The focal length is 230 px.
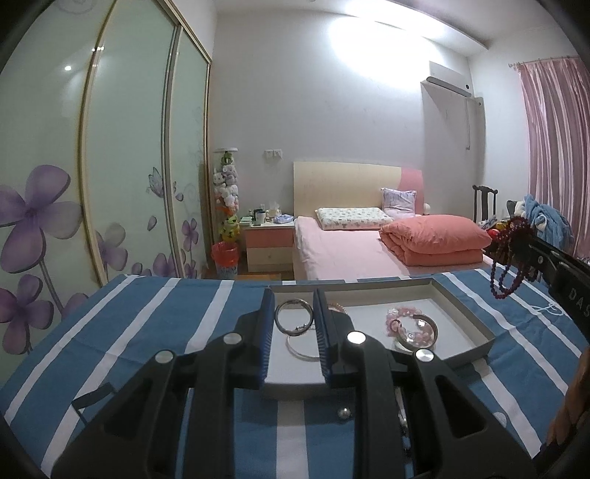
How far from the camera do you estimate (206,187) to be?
2095mm

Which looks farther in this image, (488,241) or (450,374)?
(488,241)

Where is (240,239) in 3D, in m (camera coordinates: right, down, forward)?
(-0.514, -0.009, 2.139)

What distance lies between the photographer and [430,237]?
1.149m

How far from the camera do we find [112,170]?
0.763 m

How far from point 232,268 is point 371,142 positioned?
6.193 ft

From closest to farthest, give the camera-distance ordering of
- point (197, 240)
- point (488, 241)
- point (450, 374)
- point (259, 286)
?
point (450, 374), point (259, 286), point (488, 241), point (197, 240)

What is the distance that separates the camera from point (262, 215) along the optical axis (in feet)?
6.819

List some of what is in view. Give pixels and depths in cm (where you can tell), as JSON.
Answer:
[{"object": "thinner silver hoop", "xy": [300, 350]}, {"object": "blue-and-white striped cloth", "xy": [154, 324], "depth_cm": 30.0}, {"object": "clasp", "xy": [294, 317], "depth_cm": 34.5}, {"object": "shallow grey-walled cardboard tray", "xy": [453, 314], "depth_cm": 30.5}, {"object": "dark-rimmed bangle", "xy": [411, 327]}]

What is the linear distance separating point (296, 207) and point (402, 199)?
3.626 feet

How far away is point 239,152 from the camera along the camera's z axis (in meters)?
2.102

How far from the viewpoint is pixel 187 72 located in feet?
4.378

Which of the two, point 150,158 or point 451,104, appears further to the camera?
point 451,104

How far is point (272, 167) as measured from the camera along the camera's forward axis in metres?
2.172

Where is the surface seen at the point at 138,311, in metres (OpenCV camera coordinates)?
(-0.285, 0.130, 0.327)

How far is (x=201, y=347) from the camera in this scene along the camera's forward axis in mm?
268

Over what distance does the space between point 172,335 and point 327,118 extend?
2302 mm

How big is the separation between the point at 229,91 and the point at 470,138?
307.0cm
